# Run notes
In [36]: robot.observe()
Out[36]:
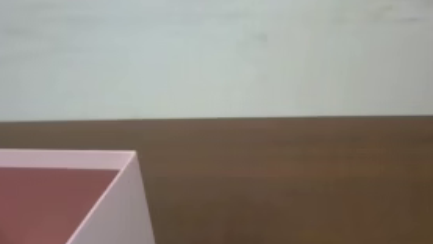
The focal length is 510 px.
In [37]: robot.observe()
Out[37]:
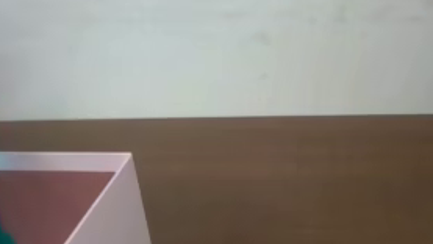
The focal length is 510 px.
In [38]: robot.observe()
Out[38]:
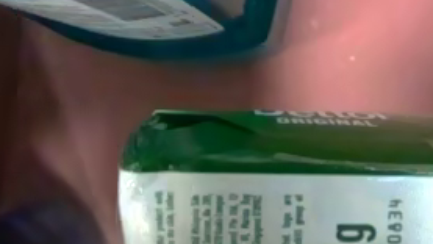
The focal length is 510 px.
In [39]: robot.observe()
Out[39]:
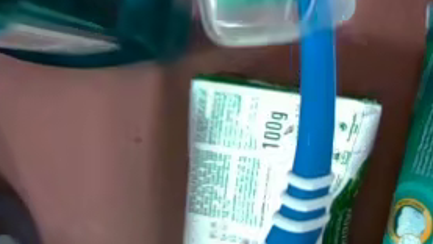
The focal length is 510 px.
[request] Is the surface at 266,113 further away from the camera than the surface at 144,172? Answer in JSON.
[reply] {"value": false}
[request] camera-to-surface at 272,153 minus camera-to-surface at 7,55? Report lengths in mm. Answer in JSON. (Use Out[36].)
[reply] {"value_mm": -130}
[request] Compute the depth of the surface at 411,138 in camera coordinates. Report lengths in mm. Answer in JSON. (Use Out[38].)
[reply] {"value_mm": 66}
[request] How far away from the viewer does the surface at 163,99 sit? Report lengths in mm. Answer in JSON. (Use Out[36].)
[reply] {"value_mm": 659}
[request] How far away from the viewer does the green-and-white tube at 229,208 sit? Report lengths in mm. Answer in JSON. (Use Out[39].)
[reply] {"value_mm": 154}
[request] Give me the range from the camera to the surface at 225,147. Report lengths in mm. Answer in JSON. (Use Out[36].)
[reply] {"value_mm": 570}
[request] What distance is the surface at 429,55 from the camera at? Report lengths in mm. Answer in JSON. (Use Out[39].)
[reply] {"value_mm": 163}
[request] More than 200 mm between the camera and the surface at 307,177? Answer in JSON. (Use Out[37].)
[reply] {"value": true}
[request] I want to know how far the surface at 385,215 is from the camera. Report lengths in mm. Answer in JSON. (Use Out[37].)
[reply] {"value_mm": 416}
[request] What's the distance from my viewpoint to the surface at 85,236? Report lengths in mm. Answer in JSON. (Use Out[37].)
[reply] {"value_mm": 287}
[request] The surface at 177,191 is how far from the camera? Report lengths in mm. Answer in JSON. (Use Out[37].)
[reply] {"value_mm": 489}
